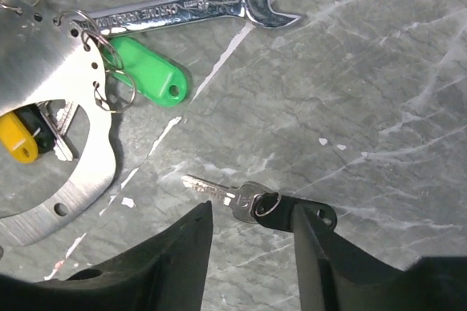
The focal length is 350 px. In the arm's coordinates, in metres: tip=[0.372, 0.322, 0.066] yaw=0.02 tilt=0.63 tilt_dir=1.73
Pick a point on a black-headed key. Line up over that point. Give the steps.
Black-headed key: at (241, 197)
Going straight down, the gripper lands at: (266, 177)
Offset right in the image: about -0.014 m
Offset up in the image: about -0.013 m
Image right, in the arm's axes = (cos(yaw), sin(yaw)) = (cos(0.02), sin(0.02)) = (1.000, 0.020)
Image up, in the arm's axes = (-sin(yaw), cos(yaw)) = (-0.020, 1.000)
Move = offset right * image right + offset up * image up = -0.014 * (1.000, 0.020) + (-0.013) * (-0.020, 1.000) = (-0.014, -0.013) m
New position = tip + move = (0.372, 0.322) + (-0.014, -0.013) = (0.358, 0.309) m
Length of the move = sqrt((-0.014)^2 + (-0.013)^2) = 0.019 m
Lined up before the move (within 0.02 m)? 0.019 < 0.02, so yes
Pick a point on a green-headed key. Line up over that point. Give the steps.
Green-headed key: at (154, 73)
Going straight down, the gripper lands at: (266, 177)
Offset right in the image: about -0.058 m
Offset up in the image: about 0.058 m
Image right, in the arm's axes = (cos(yaw), sin(yaw)) = (cos(0.02), sin(0.02)) = (1.000, 0.020)
Image up, in the arm's axes = (-sin(yaw), cos(yaw)) = (-0.020, 1.000)
Move = offset right * image right + offset up * image up = -0.058 * (1.000, 0.020) + 0.058 * (-0.020, 1.000) = (-0.059, 0.057) m
New position = tip + move = (0.372, 0.322) + (-0.059, 0.057) = (0.313, 0.379) m
Length of the move = sqrt((-0.059)^2 + 0.057^2) = 0.082 m
Lined up before the move (within 0.02 m)? 0.082 >= 0.02, so no
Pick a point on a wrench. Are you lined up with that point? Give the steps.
Wrench: at (186, 13)
Going straight down, the gripper lands at: (266, 177)
Offset right in the image: about -0.039 m
Offset up in the image: about 0.088 m
Image right, in the arm's axes = (cos(yaw), sin(yaw)) = (cos(0.02), sin(0.02)) = (1.000, 0.020)
Image up, in the arm's axes = (-sin(yaw), cos(yaw)) = (-0.020, 1.000)
Move = offset right * image right + offset up * image up = -0.039 * (1.000, 0.020) + 0.088 * (-0.020, 1.000) = (-0.041, 0.087) m
New position = tip + move = (0.372, 0.322) + (-0.041, 0.087) = (0.331, 0.409) m
Length of the move = sqrt((-0.041)^2 + 0.087^2) = 0.096 m
Lined up (within 0.02 m)? 0.096 >= 0.02, so no
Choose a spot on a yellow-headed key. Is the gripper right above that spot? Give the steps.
Yellow-headed key: at (12, 137)
Going straight down, the gripper lands at: (266, 177)
Offset right in the image: about -0.147 m
Offset up in the image: about 0.023 m
Image right, in the arm's axes = (cos(yaw), sin(yaw)) = (cos(0.02), sin(0.02)) = (1.000, 0.020)
Image up, in the arm's axes = (-sin(yaw), cos(yaw)) = (-0.020, 1.000)
Move = offset right * image right + offset up * image up = -0.147 * (1.000, 0.020) + 0.023 * (-0.020, 1.000) = (-0.147, 0.020) m
New position = tip + move = (0.372, 0.322) + (-0.147, 0.020) = (0.225, 0.342) m
Length of the move = sqrt((-0.147)^2 + 0.020^2) = 0.148 m
Lined up (within 0.02 m)? 0.148 >= 0.02, so no
